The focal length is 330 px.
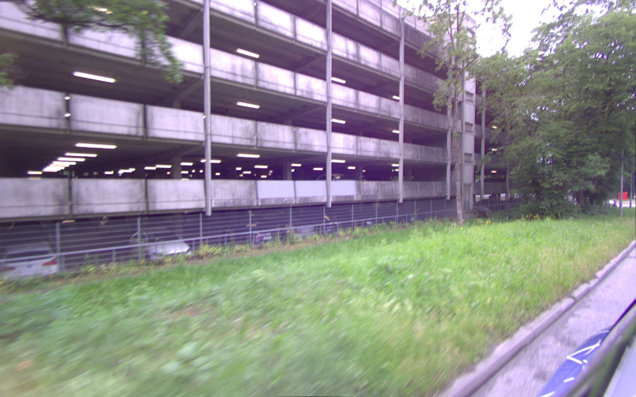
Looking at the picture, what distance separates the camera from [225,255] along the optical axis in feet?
49.2

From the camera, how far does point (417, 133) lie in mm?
31565

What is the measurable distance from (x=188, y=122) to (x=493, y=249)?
480 inches

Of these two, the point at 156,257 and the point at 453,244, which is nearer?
the point at 453,244

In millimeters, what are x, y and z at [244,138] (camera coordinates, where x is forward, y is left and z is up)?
(15791, 3318, 2597)

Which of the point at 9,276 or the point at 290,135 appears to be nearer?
the point at 9,276

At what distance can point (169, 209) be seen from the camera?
13567mm

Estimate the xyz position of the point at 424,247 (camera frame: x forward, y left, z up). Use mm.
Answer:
(7115, -2392, -1102)

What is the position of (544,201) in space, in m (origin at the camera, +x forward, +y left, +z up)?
(22.24, -15.61, -0.43)

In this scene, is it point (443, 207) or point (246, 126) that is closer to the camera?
point (246, 126)

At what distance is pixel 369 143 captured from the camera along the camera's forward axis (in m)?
22.0

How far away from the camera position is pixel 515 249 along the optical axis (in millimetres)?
7344

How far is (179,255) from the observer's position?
14.1 m

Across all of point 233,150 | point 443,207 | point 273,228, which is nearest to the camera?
point 233,150

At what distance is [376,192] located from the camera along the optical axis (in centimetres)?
2257

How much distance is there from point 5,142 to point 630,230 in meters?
25.2

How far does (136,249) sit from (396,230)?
16.1m

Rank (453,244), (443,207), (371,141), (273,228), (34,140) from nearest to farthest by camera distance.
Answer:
1. (453,244)
2. (34,140)
3. (273,228)
4. (371,141)
5. (443,207)

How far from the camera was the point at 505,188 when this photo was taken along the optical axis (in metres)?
38.2

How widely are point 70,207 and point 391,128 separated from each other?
79.3 ft

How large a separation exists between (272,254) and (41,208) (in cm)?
814

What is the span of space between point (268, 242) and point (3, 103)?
11303 millimetres

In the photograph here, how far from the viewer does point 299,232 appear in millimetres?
19009
